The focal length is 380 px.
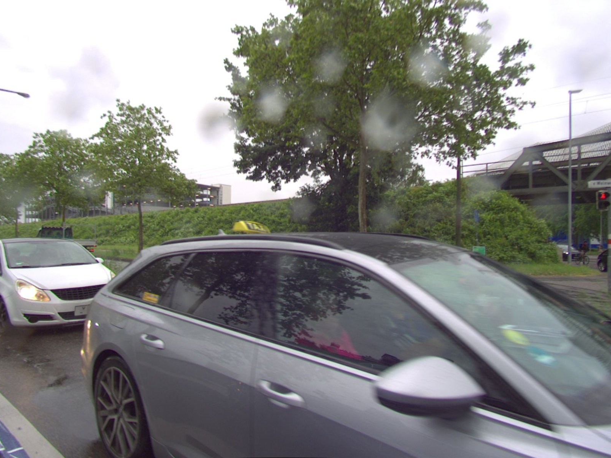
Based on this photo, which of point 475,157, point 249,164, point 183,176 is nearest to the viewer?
point 475,157

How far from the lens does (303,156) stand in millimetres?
24176

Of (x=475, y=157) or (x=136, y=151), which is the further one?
(x=136, y=151)

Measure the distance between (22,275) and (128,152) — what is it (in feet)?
70.5

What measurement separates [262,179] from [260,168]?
1.63 meters

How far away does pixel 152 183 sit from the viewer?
26.4 meters

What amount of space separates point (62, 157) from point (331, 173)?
30160mm

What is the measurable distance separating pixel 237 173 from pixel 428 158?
15.2m

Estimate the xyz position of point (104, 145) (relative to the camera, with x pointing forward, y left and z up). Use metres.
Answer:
(25.05, 13.59, 5.46)

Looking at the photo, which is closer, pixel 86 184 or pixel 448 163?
pixel 448 163

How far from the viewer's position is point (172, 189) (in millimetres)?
26447

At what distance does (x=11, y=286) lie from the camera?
208 inches

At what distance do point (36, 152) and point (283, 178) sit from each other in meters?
26.8

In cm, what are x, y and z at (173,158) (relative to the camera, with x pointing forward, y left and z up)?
(2855, 1012, 522)

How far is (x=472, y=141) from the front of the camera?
47.0ft

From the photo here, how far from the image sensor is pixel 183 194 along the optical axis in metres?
28.3

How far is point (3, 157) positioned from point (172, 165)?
35.4m

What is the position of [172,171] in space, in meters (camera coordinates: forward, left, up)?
(24.99, 8.92, 3.72)

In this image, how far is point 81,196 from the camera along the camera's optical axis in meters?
32.8

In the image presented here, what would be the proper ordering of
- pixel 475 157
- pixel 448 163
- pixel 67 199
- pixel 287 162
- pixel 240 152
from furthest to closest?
pixel 67 199
pixel 240 152
pixel 287 162
pixel 448 163
pixel 475 157

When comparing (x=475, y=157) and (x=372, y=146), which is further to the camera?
(x=372, y=146)

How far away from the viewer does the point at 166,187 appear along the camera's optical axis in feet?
82.5

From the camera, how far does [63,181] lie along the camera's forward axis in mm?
32640
